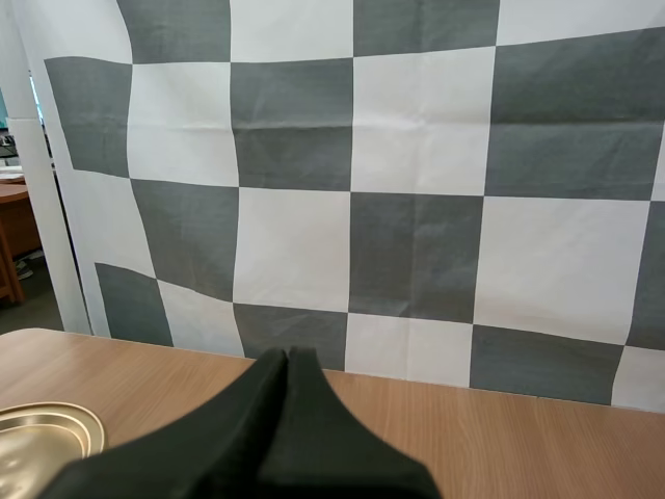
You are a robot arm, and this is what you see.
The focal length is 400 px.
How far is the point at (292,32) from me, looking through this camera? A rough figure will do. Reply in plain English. 0.46 meters from the camera.
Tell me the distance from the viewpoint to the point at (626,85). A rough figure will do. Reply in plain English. The depth is 0.38 meters.
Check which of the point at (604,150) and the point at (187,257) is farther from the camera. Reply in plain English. Probably the point at (187,257).
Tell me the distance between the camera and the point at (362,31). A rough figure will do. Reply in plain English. Roughly 0.44 meters.
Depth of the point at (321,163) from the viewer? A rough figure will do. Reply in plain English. I'd say 0.49 meters.
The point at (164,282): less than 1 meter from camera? Yes.
